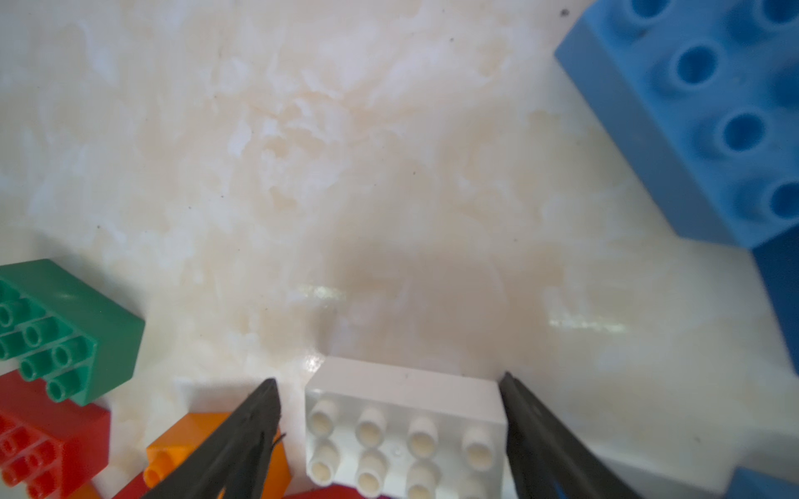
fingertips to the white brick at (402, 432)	11 mm
